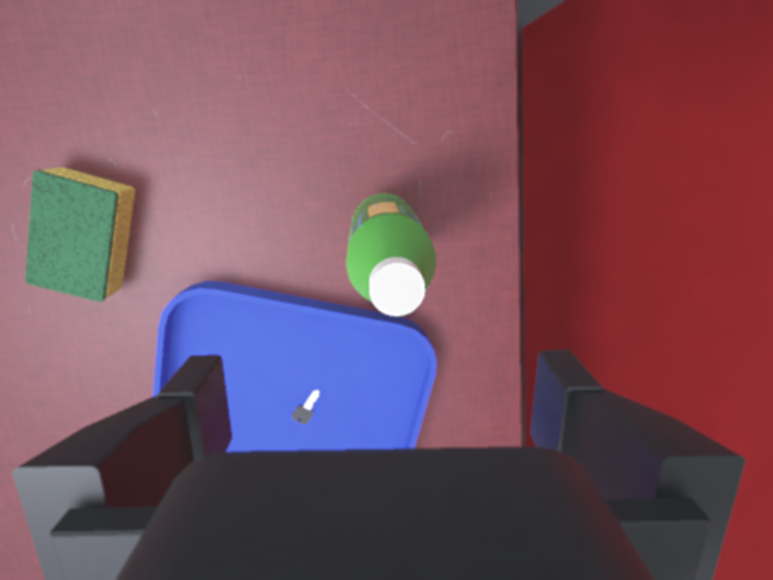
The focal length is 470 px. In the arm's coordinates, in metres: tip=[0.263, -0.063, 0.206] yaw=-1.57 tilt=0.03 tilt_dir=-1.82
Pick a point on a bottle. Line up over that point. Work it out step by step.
Bottle: at (390, 245)
Where the gripper would land: (371, 247)
Offset right in the image ≈ 0.011 m
Offset up in the image ≈ 0.002 m
Image right, in the arm's axes = (cos(yaw), sin(yaw)) = (cos(-1.57), sin(-1.57)) = (0.001, -1.000)
Image up, in the arm's axes = (-sin(yaw), cos(yaw)) = (1.000, 0.001)
Move = offset right × image right + offset up × image up = 0.011 × (0.001, -1.000) + 0.002 × (1.000, 0.001) = (0.002, -0.011) m
Target = tip + move = (0.263, -0.063) + (0.002, -0.011) = (0.265, -0.074) m
Length of the move = √(0.002² + (-0.011)²) = 0.011 m
Lined up already (within 0.02 m)? 0.011 < 0.02, so yes
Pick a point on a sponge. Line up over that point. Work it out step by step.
Sponge: at (77, 233)
Where the gripper would land: (371, 247)
Offset right in the image ≈ -0.234 m
Offset up in the image ≈ -0.010 m, ignoring height (the point only appears above the landing spot because of the viewpoint)
Image right, in the arm's axes = (cos(yaw), sin(yaw)) = (cos(-1.57), sin(-1.57)) = (0.001, -1.000)
Image up, in the arm's axes = (-sin(yaw), cos(yaw)) = (1.000, 0.001)
Move = offset right × image right + offset up × image up = -0.234 × (0.001, -1.000) + (-0.010) × (1.000, 0.001) = (-0.010, 0.234) m
Target = tip + move = (0.263, -0.063) + (-0.010, 0.234) = (0.253, 0.171) m
Length of the move = √((-0.010)² + 0.234²) = 0.234 m
Lined up already (within 0.02 m)? 0.234 ≥ 0.02, so no
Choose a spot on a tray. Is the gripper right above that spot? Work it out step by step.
Tray: at (301, 361)
Where the gripper would land: (371, 247)
Offset right in the image ≈ -0.069 m
Offset up in the image ≈ -0.147 m
Image right, in the arm's axes = (cos(yaw), sin(yaw)) = (cos(-1.57), sin(-1.57)) = (0.001, -1.000)
Image up, in the arm's axes = (-sin(yaw), cos(yaw)) = (1.000, 0.001)
Move = offset right × image right + offset up × image up = -0.069 × (0.001, -1.000) + (-0.147) × (1.000, 0.001) = (-0.147, 0.069) m
Target = tip + move = (0.263, -0.063) + (-0.147, 0.069) = (0.116, 0.006) m
Length of the move = √((-0.147)² + 0.069²) = 0.162 m
Lined up (within 0.02 m)? 0.162 ≥ 0.02, so no
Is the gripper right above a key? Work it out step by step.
Key: at (305, 410)
Where the gripper would land: (371, 247)
Offset right in the image ≈ -0.068 m
Offset up in the image ≈ -0.200 m
Image right, in the arm's axes = (cos(yaw), sin(yaw)) = (cos(-1.57), sin(-1.57)) = (0.001, -1.000)
Image up, in the arm's axes = (-sin(yaw), cos(yaw)) = (1.000, 0.001)
Move = offset right × image right + offset up × image up = -0.068 × (0.001, -1.000) + (-0.200) × (1.000, 0.001) = (-0.200, 0.068) m
Target = tip + move = (0.263, -0.063) + (-0.200, 0.068) = (0.063, 0.005) m
Length of the move = √((-0.200)² + 0.068²) = 0.211 m
Lined up (within 0.02 m)? 0.211 ≥ 0.02, so no
